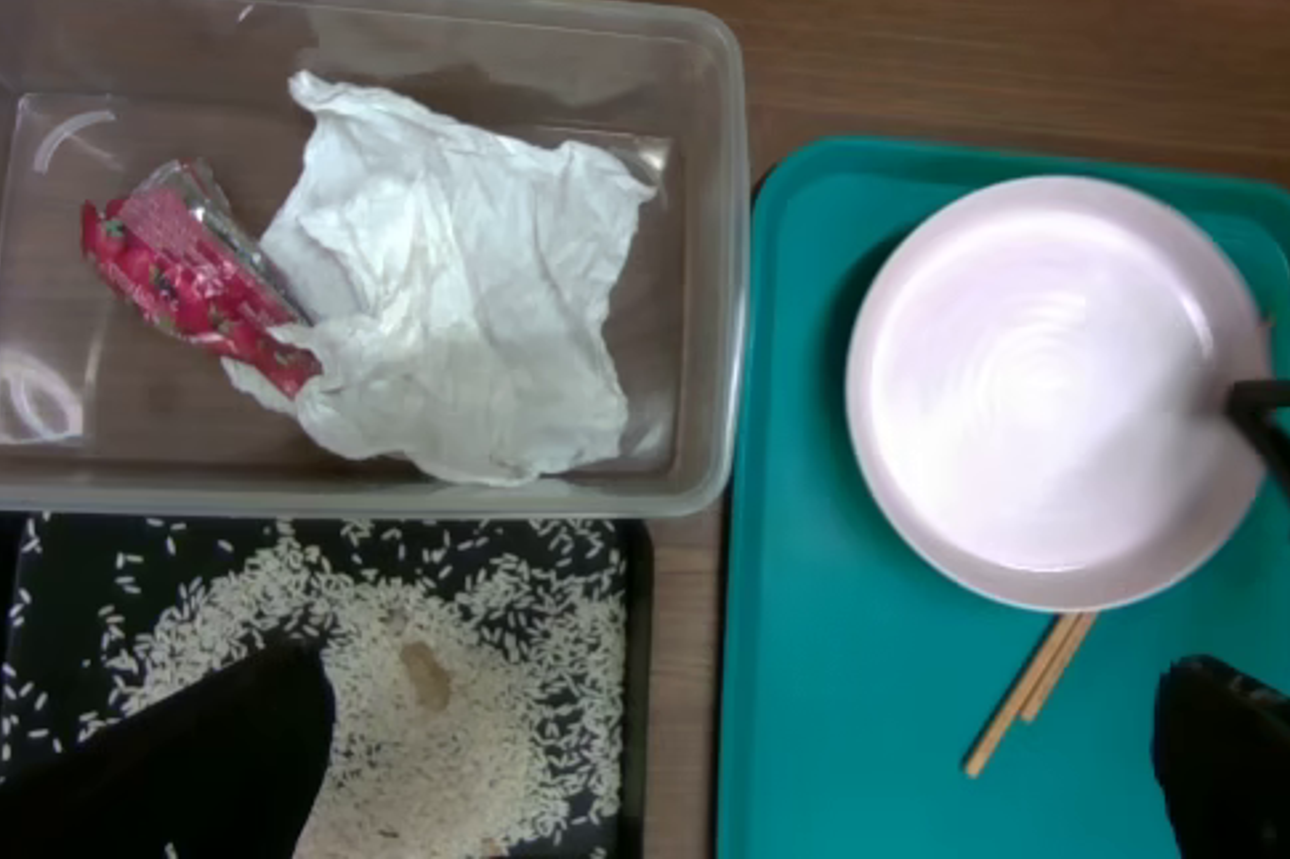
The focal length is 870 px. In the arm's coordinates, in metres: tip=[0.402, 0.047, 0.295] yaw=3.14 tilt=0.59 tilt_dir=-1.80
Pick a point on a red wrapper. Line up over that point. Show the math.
Red wrapper: at (174, 256)
Spot straight below the gripper: (645, 536)
Error right in the picture ≈ -0.192 m
Error up in the picture ≈ 0.112 m
Picture right, in the arm's axes = (cos(yaw), sin(yaw)) = (cos(3.14), sin(3.14)) = (-1.000, 0.002)
Picture up, in the arm's axes = (-sin(yaw), cos(yaw)) = (-0.002, -1.000)
Move = error right × picture right + error up × picture up = -0.192 × (-1.000, 0.002) + 0.112 × (-0.002, -1.000) = (0.192, -0.112) m
New position = tip + move = (0.402, 0.047) + (0.192, -0.112) = (0.594, -0.065) m
Distance to move = √(0.192² + (-0.112)²) = 0.222 m
Lined up to begin with (within 0.02 m)? 0.222 ≥ 0.02, so no
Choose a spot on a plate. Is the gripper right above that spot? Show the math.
Plate: at (1059, 331)
Spot straight below the gripper: (645, 536)
Error right in the picture ≈ 0.193 m
Error up in the picture ≈ 0.098 m
Picture right, in the arm's axes = (cos(yaw), sin(yaw)) = (cos(3.14), sin(3.14)) = (-1.000, 0.002)
Picture up, in the arm's axes = (-sin(yaw), cos(yaw)) = (-0.002, -1.000)
Move = error right × picture right + error up × picture up = 0.193 × (-1.000, 0.002) + 0.098 × (-0.002, -1.000) = (-0.193, -0.098) m
New position = tip + move = (0.402, 0.047) + (-0.193, -0.098) = (0.209, -0.051) m
Distance to move = √((-0.193)² + (-0.098)²) = 0.216 m
Lined up (within 0.02 m)? 0.216 ≥ 0.02, so no
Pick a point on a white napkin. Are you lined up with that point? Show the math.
White napkin: at (445, 238)
Spot straight below the gripper: (645, 536)
Error right in the picture ≈ -0.090 m
Error up in the picture ≈ 0.129 m
Picture right, in the arm's axes = (cos(yaw), sin(yaw)) = (cos(3.14), sin(3.14)) = (-1.000, 0.002)
Picture up, in the arm's axes = (-sin(yaw), cos(yaw)) = (-0.002, -1.000)
Move = error right × picture right + error up × picture up = -0.090 × (-1.000, 0.002) + 0.129 × (-0.002, -1.000) = (0.090, -0.129) m
New position = tip + move = (0.402, 0.047) + (0.090, -0.129) = (0.492, -0.082) m
Distance to move = √(0.090² + (-0.129)²) = 0.157 m
Lined up (within 0.02 m)? 0.157 ≥ 0.02, so no
